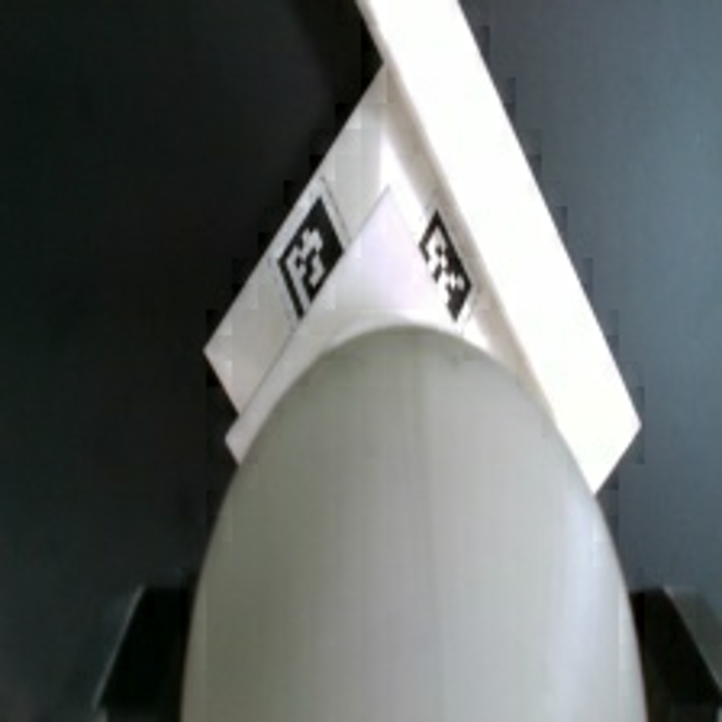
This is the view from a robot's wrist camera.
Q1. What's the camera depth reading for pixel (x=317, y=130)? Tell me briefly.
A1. About 0.184 meters from the camera.

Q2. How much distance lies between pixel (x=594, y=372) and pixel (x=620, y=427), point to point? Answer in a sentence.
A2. I'd say 0.015 meters.

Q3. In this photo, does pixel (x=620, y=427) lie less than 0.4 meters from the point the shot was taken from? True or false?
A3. True.

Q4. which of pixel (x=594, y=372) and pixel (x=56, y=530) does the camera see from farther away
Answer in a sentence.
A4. Pixel (x=56, y=530) is further away.

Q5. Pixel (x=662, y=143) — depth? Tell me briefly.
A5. Roughly 0.188 meters from the viewpoint.

